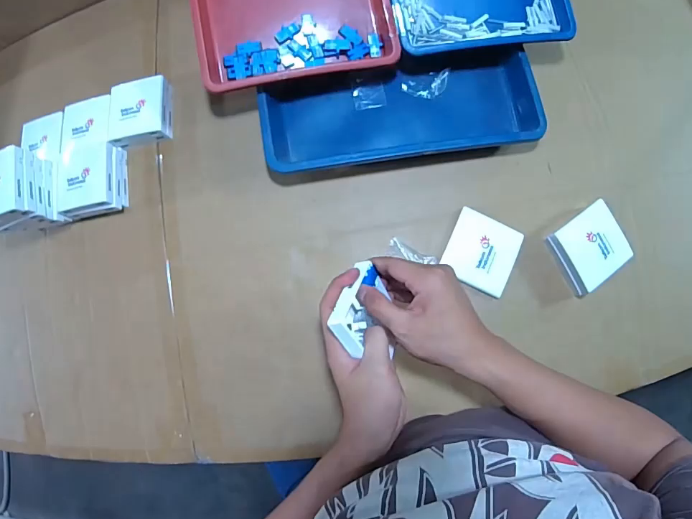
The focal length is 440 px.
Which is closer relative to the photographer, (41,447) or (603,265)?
(603,265)

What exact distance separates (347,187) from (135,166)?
0.983ft

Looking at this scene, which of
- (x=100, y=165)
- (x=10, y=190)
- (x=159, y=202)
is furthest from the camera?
(x=159, y=202)

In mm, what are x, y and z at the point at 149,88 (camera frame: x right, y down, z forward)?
(-267, -236, 532)

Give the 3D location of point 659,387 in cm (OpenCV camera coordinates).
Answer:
(44.8, 18.1, 49.2)

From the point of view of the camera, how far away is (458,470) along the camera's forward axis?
0.323 metres

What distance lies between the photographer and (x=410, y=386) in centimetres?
49.9

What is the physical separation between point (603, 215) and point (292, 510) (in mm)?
484

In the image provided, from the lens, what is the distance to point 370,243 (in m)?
0.533

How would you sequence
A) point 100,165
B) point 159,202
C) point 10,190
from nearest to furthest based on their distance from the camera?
point 10,190 < point 100,165 < point 159,202

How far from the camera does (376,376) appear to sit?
0.380 m

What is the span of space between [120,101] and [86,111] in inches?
2.39

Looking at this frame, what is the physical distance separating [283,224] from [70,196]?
29.3 centimetres

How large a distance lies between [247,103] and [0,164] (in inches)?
13.49

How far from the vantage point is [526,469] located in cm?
31.0

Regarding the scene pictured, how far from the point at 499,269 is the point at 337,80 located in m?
0.314

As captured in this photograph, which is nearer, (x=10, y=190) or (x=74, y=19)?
(x=10, y=190)

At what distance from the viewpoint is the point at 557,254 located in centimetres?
49.7

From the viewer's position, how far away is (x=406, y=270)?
1.337 ft

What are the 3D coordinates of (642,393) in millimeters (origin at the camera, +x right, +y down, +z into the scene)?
(415, 185, 493)

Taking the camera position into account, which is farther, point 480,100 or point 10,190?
point 480,100

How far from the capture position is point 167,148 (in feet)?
1.853

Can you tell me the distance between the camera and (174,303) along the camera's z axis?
1.781ft
